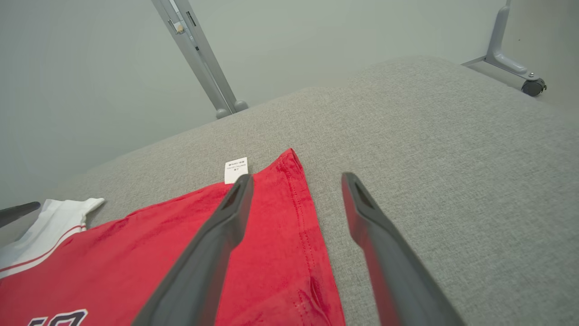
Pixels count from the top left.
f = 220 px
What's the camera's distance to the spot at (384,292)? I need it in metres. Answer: 0.062 m
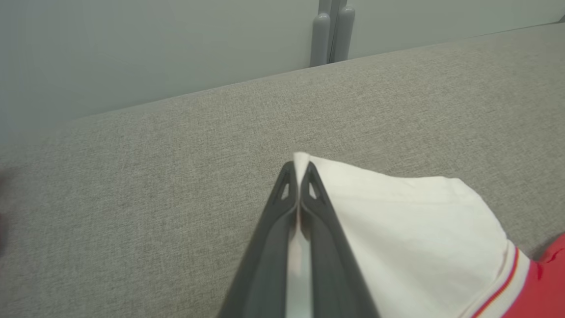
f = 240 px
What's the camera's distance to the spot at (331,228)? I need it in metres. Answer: 0.073 m
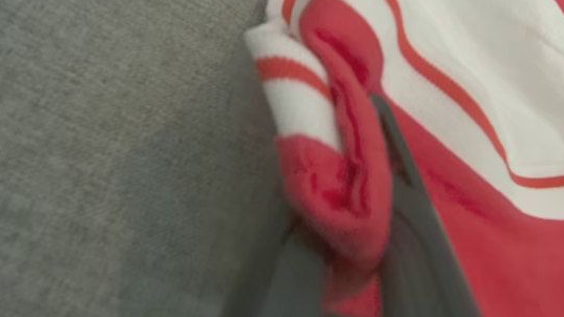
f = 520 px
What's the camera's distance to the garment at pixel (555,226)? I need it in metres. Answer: 0.150 m
